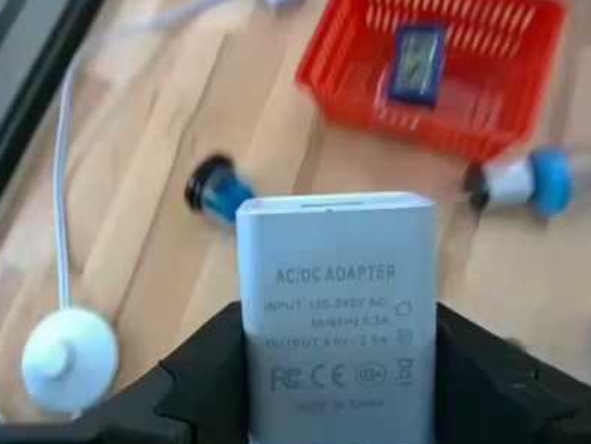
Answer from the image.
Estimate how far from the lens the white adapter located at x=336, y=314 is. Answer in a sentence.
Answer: The depth is 3 inches.
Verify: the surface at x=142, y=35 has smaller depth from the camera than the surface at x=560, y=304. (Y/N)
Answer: N.
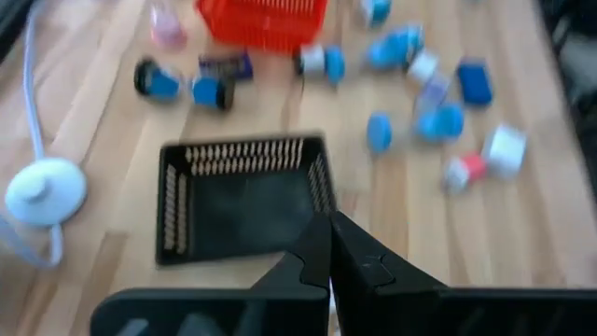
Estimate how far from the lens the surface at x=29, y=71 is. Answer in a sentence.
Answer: The depth is 14 inches.
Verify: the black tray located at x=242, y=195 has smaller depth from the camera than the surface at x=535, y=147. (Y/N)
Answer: Y.
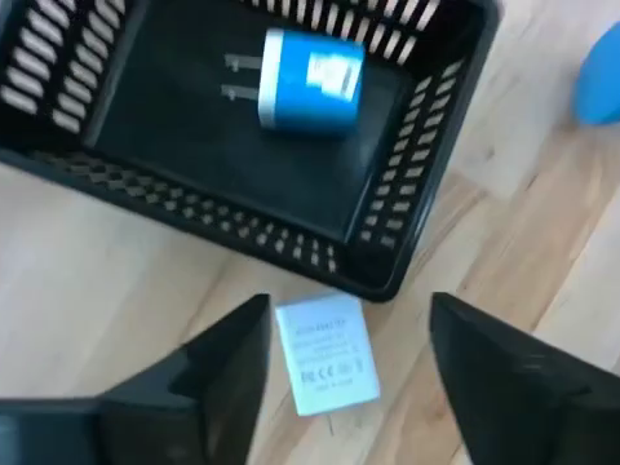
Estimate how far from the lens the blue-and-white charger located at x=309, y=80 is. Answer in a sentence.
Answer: The depth is 6 inches.
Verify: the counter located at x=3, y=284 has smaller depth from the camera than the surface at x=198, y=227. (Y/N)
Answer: N.
